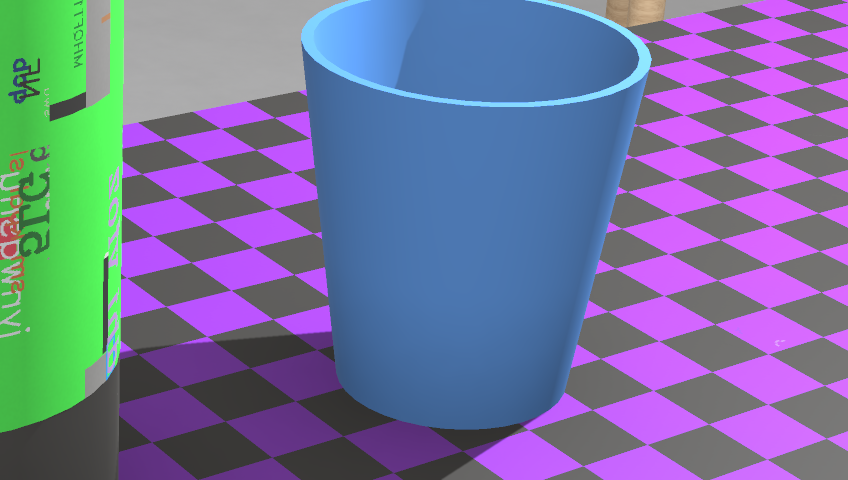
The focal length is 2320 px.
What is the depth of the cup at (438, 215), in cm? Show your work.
Real span ≈ 7.2 cm
Edge pixels: (319, 215), (610, 215)
Apparent span = 610 − 319 = 291 px
Depth = focal length × real span ÷ apparent span = 2320 × 7.2 ÷ 291 = 57.4 cm
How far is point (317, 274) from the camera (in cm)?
66.0
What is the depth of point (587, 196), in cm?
55.8
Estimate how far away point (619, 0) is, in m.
2.152
